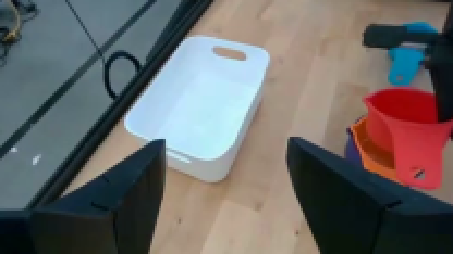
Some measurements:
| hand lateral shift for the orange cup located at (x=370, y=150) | 7 inches right |
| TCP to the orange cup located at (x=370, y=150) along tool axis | 7 inches |
